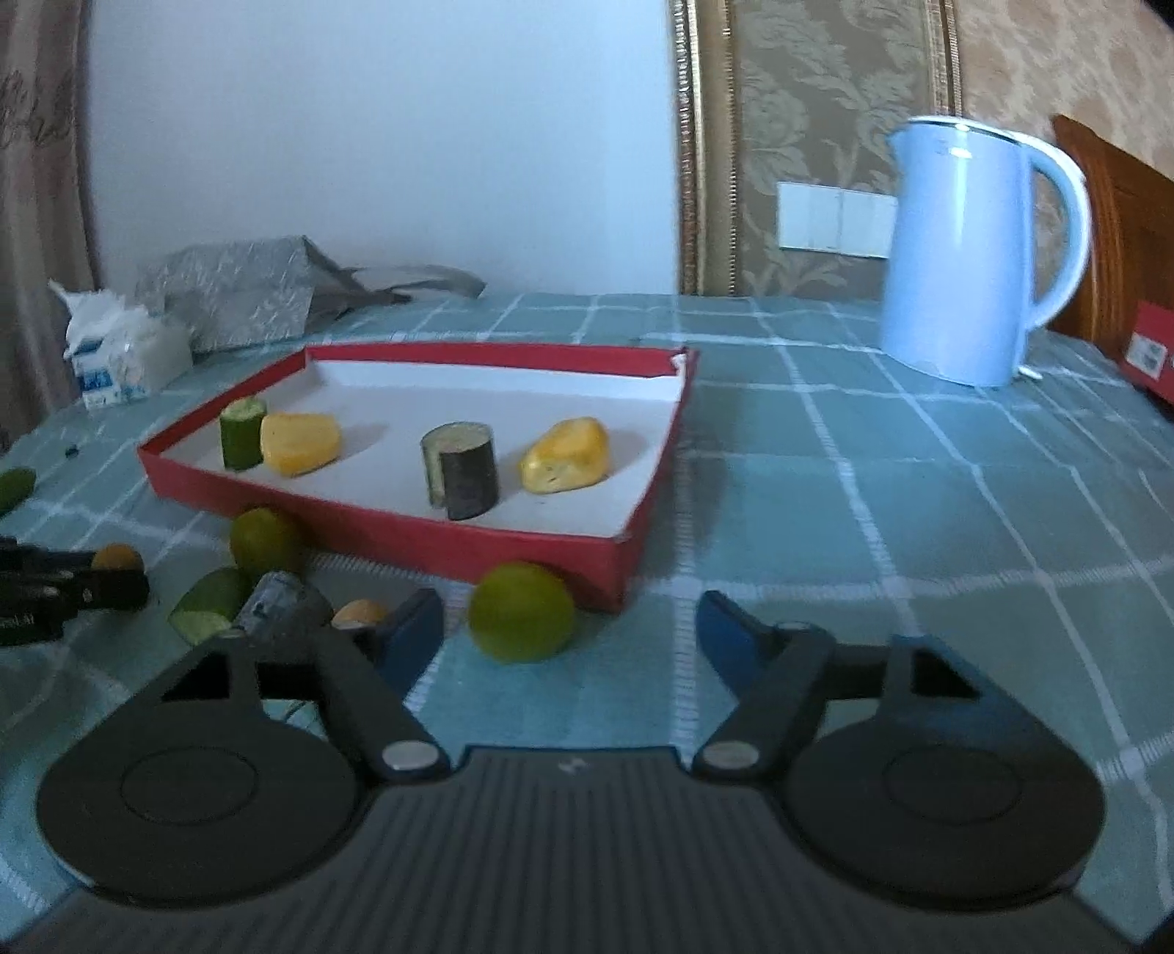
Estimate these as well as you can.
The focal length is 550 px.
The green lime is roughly 3.6 cm across.
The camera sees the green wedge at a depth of 16.8 cm.
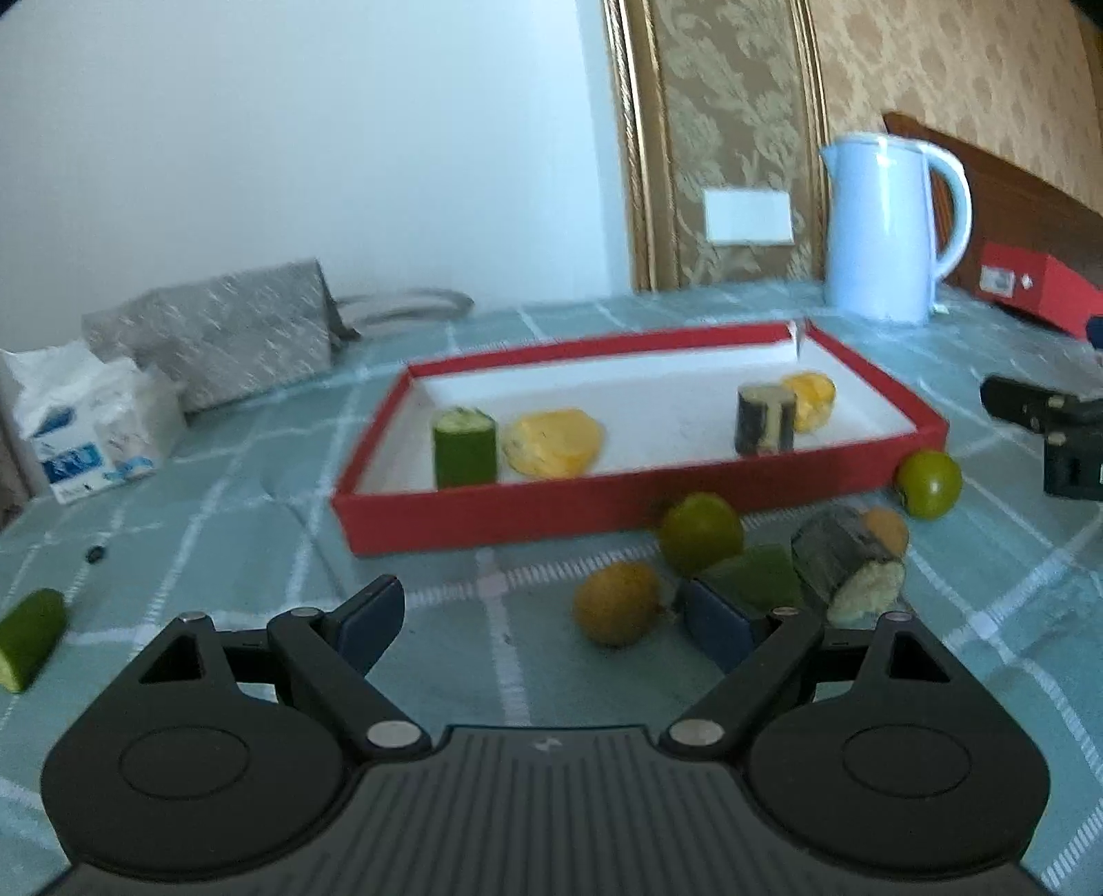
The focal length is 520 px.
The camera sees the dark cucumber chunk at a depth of 15.4 cm.
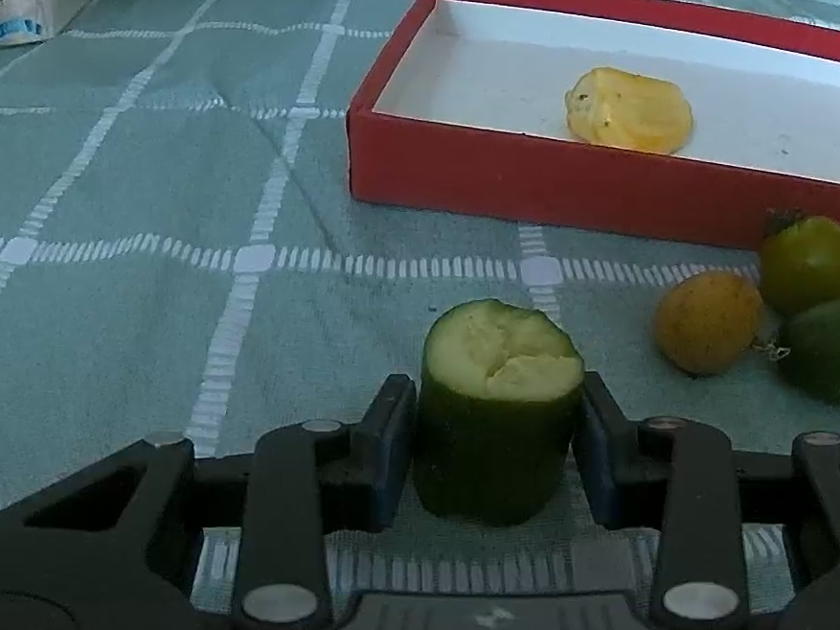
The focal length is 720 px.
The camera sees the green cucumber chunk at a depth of 12.9 cm.
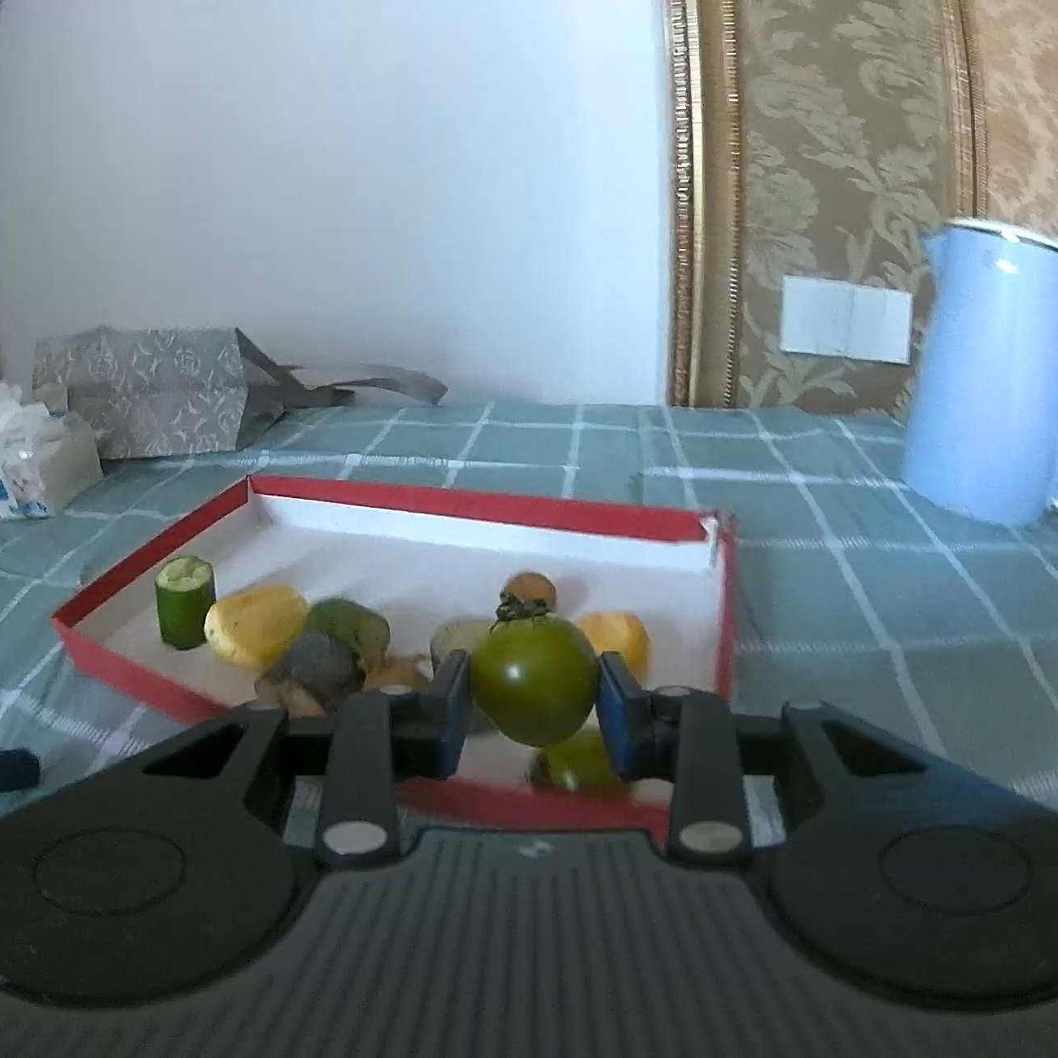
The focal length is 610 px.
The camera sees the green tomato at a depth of 12.5 cm.
